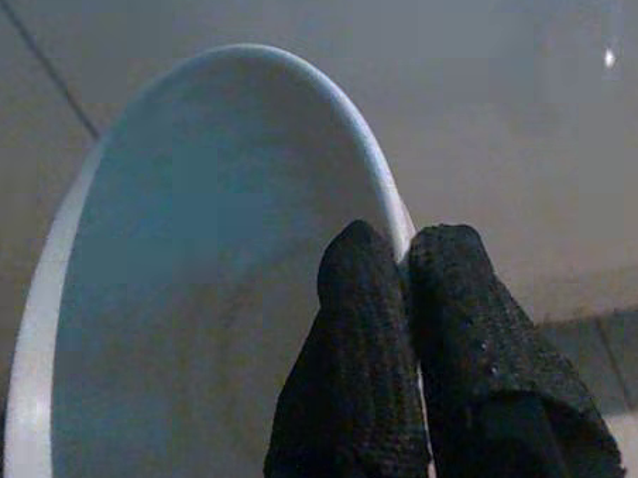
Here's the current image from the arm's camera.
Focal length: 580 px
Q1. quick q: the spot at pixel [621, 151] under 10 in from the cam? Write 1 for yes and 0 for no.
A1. 0

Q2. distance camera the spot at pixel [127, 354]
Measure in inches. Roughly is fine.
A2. It's roughly 8 in from the lens.

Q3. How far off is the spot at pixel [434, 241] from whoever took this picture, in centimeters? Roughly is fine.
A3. About 8 cm.

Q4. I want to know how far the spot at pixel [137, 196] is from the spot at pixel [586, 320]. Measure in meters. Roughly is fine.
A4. Roughly 0.67 m.

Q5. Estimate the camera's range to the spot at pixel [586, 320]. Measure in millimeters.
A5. The depth is 722 mm.

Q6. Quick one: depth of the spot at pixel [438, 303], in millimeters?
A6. It's roughly 72 mm from the lens.

